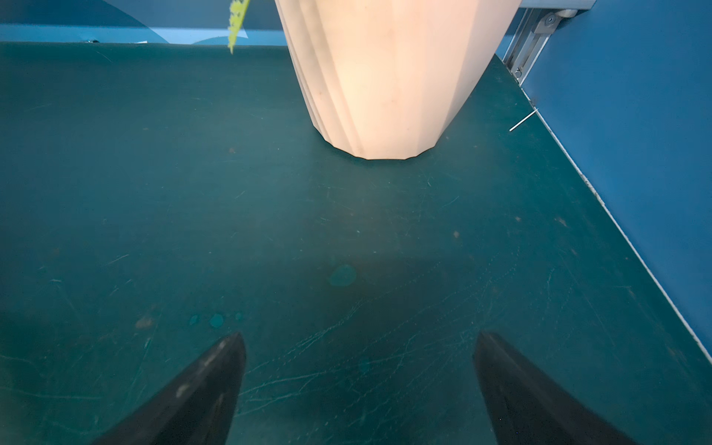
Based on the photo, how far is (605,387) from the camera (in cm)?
14.7

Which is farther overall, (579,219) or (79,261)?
(579,219)

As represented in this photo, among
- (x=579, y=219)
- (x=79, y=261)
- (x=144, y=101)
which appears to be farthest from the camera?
(x=144, y=101)

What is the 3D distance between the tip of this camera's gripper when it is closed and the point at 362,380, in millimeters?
61

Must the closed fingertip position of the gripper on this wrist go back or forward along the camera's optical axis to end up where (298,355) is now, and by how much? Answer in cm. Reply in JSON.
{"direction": "forward", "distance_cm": 5.2}

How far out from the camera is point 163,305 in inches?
6.15

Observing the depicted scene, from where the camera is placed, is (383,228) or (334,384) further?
(383,228)

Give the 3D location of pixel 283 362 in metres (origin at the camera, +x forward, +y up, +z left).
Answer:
(0.145, -0.082, 0.042)

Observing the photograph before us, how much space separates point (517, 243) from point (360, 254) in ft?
0.40

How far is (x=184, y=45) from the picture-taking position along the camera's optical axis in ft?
1.07

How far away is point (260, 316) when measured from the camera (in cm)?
15.6

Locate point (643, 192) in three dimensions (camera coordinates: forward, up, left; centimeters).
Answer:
(21.0, 1.4, -24.3)

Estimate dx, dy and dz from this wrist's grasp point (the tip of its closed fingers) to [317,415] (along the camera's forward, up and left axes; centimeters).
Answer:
(3.8, -5.1, 2.1)

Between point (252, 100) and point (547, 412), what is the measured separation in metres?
0.30

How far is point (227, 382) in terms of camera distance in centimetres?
8.5

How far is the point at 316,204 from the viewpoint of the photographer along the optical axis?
0.661 ft

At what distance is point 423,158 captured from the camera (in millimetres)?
235

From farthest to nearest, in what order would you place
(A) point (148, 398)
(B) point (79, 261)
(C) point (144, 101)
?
(C) point (144, 101) > (B) point (79, 261) > (A) point (148, 398)

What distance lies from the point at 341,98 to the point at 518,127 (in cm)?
21.7

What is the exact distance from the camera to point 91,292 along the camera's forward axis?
0.16 meters

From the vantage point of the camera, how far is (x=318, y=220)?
0.19 metres

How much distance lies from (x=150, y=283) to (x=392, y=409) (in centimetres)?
16.6

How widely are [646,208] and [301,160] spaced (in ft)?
0.97

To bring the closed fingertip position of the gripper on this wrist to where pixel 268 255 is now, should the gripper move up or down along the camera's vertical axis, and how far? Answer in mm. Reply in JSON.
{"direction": "up", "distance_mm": 21}

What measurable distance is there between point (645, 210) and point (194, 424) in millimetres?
325

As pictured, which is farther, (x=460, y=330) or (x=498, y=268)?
(x=498, y=268)
